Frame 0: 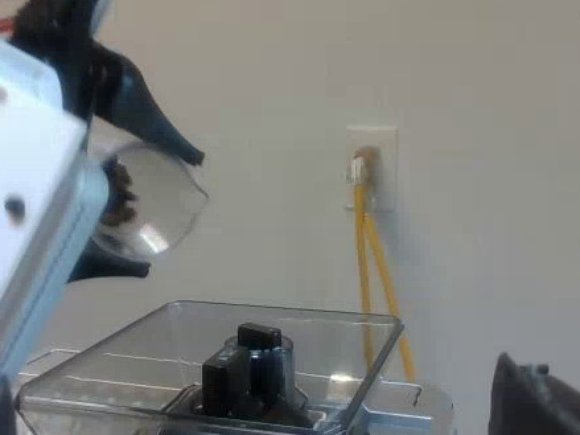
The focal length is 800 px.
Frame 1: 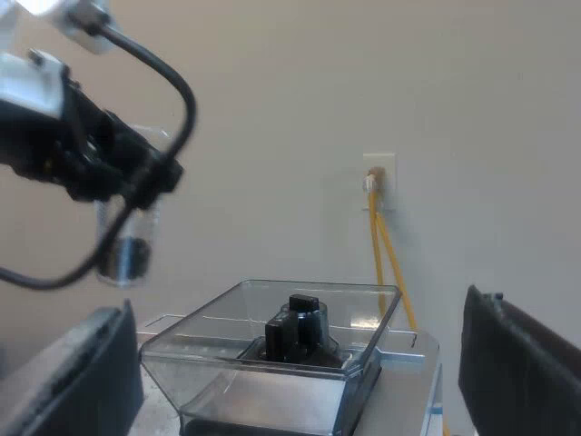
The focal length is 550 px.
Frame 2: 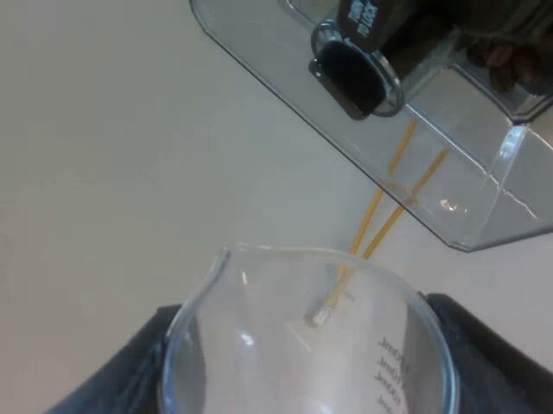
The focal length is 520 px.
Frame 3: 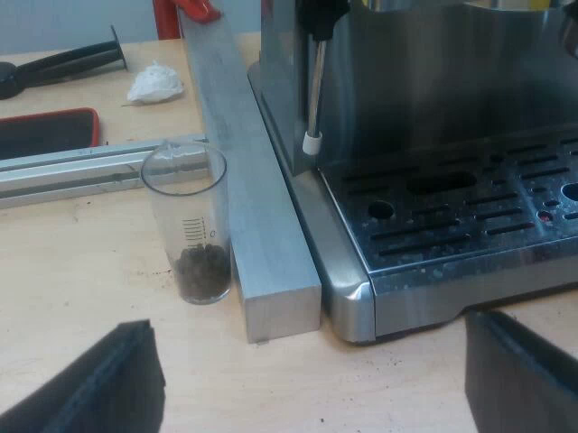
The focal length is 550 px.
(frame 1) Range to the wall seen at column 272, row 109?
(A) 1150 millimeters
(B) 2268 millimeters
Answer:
A
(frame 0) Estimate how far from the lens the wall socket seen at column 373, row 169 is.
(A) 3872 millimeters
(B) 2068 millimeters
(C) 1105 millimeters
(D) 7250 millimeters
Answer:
C
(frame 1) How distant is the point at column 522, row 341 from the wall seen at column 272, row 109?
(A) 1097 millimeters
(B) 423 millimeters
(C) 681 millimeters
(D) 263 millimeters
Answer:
A
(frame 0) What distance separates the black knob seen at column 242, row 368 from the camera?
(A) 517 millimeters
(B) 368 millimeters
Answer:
B
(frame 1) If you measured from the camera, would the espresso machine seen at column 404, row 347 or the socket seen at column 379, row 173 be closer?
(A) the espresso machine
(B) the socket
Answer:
A
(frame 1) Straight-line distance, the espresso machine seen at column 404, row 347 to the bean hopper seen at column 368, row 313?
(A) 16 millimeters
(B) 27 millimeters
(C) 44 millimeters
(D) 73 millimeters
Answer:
C
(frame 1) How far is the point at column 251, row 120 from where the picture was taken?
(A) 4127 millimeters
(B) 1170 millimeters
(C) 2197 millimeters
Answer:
B
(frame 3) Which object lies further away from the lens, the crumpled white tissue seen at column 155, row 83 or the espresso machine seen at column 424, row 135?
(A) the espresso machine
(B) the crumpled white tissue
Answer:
B
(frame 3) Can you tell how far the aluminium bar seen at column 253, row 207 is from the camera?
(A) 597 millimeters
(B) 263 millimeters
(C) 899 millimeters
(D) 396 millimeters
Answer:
D
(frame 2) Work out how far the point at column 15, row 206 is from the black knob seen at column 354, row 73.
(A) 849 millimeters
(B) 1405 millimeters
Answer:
A
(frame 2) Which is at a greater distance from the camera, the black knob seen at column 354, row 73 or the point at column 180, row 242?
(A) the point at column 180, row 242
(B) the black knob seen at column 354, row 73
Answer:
A
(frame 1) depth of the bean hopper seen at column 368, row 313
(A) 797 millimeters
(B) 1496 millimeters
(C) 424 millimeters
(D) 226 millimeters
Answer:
C
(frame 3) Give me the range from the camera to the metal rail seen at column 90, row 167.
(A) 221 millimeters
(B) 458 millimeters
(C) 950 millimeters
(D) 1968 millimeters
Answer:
B
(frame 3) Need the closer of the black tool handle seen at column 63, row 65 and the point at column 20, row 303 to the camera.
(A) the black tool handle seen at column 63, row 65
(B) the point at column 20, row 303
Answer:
B
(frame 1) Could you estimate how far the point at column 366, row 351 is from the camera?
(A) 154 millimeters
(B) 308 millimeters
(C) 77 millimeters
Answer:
B
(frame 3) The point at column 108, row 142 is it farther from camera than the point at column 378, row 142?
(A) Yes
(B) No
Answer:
A
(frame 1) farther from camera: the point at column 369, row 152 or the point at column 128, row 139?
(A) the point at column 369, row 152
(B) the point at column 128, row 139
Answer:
A
